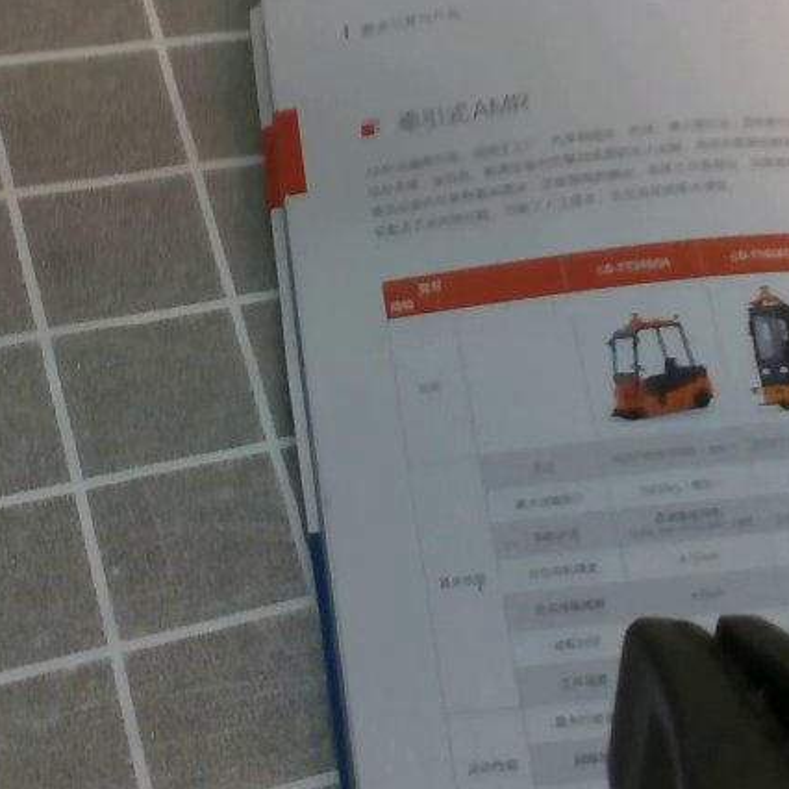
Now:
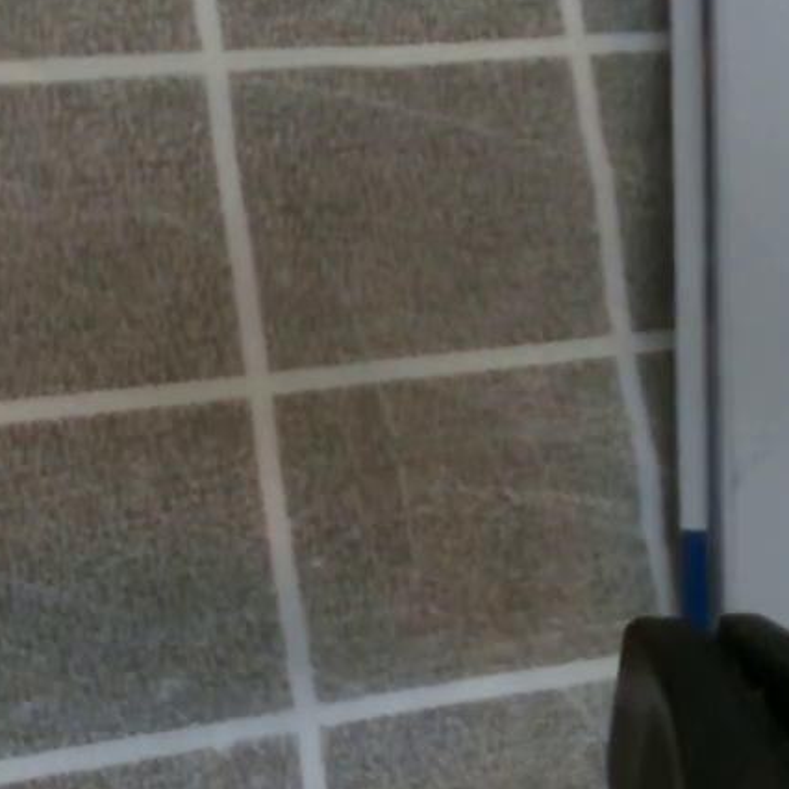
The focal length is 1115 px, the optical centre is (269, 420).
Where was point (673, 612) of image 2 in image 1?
[312, 577]
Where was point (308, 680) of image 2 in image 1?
[114, 630]
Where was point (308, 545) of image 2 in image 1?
[110, 562]
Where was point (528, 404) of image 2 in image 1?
[224, 479]
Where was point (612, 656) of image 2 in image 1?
[280, 603]
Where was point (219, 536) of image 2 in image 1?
[62, 562]
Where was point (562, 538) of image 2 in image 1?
[248, 545]
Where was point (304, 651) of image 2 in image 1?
[111, 616]
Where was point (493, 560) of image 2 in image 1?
[211, 560]
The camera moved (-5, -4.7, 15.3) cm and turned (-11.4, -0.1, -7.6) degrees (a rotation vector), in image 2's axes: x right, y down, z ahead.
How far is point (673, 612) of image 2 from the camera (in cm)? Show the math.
In image 1: (312, 577)
Lens distortion: small
With the camera's turn undone = (312, 577) rotated by (11.4, 0.1, 7.6) degrees = (307, 359)
Parallax in x = 307 - 673 = -366 px
Pixels from centre = 307 - 269 = 38 px
Depth = (focal length * move right - pixels from centre * move ahead) / parallax = (1115 * (-5) - 38 * 15.3) / (-366) = (-5575 - 581.4) / (-366) = -6156.4 / (-366) = 16.8 cm
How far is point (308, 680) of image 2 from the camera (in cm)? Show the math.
In image 1: (114, 630)
Lens distortion: small
With the camera's turn undone = (114, 630) rotated by (11.4, 0.1, 7.6) degrees = (107, 385)
Parallax in y = 385 - 680 = -295 px
Pixels from centre = 385 - 420 = -35 px
Depth = (focal length * move down - pixels from centre * move ahead) / parallax = (1115 * (-4.7) - (-35) * 15.3) / (-295) = (-5240.5 - (-535.5)) / (-295) = -4705 / (-295) = 15.9 cm
